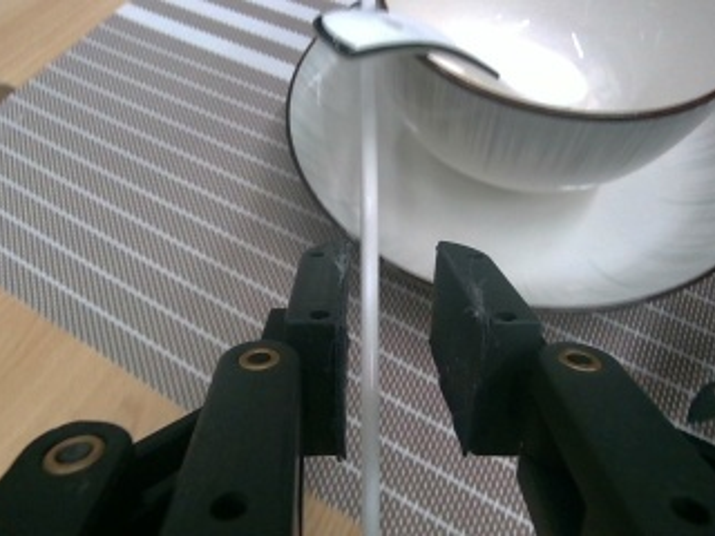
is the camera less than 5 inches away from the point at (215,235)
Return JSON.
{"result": false}
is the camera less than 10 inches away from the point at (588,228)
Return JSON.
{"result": true}
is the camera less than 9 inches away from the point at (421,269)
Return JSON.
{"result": true}
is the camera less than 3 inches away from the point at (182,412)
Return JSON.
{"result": false}
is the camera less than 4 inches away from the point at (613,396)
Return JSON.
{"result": true}
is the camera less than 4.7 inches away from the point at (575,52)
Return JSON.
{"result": false}
